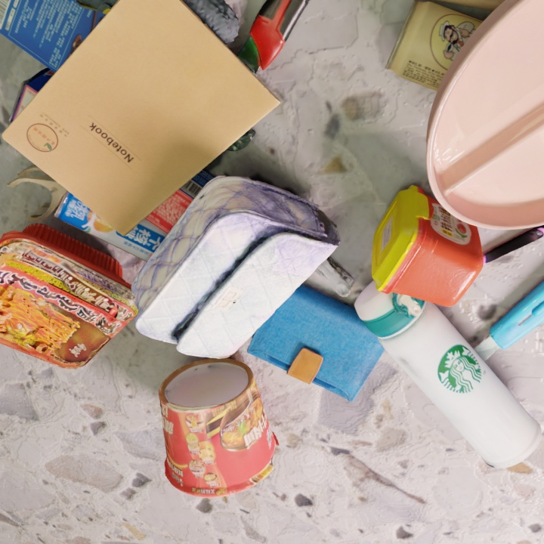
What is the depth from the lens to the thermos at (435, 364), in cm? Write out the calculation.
Edges: (371, 284), (526, 459)
Physical size parallel to the image plane ~ 22.8 cm
Size in the image = sqrt((526 - 371)**2 + (459 - 284)**2) = 234 px
Focal length ~ 690 px
Depth = focal length * physical size / size in the image = 690 * 22.8 / 234 = 67.2 cm
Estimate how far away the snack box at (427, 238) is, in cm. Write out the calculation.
Edges: (379, 223), (470, 285)
Physical size parallel to the image plane ~ 9.8 cm
Size in the image = sqrt((470 - 379)**2 + (285 - 223)**2) = 110 px
Depth = focal length * physical size / size in the image = 690 * 9.8 / 110 = 61.5 cm
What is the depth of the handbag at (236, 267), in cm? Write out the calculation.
Edges: (298, 196), (177, 352)
Physical size parallel to the image plane ~ 18.9 cm
Size in the image = sqrt((298 - 177)**2 + (352 - 196)**2) = 197 px
Depth = focal length * physical size / size in the image = 690 * 18.9 / 197 = 66.2 cm
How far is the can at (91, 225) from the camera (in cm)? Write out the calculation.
Edges: (61, 201), (158, 247)
Physical size parallel to the image plane ~ 10.9 cm
Size in the image = sqrt((158 - 61)**2 + (247 - 201)**2) = 107 px
Depth = focal length * physical size / size in the image = 690 * 10.9 / 107 = 70.3 cm
